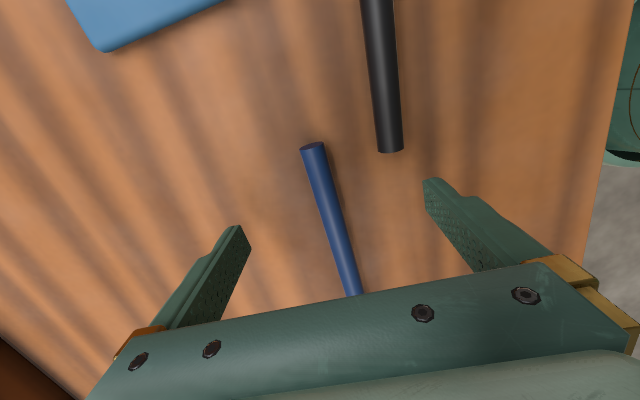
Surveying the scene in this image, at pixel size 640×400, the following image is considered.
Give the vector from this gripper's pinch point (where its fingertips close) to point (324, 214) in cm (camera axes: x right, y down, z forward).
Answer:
(-0.3, -0.1, 1.3)

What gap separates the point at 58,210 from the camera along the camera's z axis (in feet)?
0.606

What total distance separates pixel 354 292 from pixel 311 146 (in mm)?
117

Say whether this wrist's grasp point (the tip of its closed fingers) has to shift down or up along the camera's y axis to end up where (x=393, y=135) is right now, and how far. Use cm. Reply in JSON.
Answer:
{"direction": "up", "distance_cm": 4.7}

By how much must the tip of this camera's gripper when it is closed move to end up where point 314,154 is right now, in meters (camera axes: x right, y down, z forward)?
(-0.010, -0.037, -0.005)

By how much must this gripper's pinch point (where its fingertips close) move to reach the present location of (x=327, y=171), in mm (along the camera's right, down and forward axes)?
(-2, -28, 2)

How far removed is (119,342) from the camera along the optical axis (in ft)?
0.810

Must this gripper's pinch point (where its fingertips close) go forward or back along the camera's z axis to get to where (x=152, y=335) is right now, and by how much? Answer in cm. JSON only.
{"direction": "back", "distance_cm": 8.2}

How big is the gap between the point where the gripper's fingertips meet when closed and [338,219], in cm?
1.7

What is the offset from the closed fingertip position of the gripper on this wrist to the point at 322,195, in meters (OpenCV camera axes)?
(-0.005, -0.013, 0.007)

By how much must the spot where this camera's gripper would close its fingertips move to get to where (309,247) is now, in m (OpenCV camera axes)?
(-0.015, 0.027, 0.042)

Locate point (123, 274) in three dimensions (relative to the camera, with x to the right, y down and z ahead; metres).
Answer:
(-0.165, 0.063, 0.210)

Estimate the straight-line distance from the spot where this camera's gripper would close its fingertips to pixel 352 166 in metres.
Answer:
0.039

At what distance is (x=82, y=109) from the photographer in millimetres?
154

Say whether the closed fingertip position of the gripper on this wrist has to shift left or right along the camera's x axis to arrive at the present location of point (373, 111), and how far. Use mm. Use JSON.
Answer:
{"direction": "right", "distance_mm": 24}

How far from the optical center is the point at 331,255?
0.197m

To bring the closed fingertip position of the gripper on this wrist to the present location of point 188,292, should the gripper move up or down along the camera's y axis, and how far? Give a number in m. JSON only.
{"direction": "down", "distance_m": 0.029}

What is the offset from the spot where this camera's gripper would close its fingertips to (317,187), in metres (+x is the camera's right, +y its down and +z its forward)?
(-0.008, -0.018, 0.005)
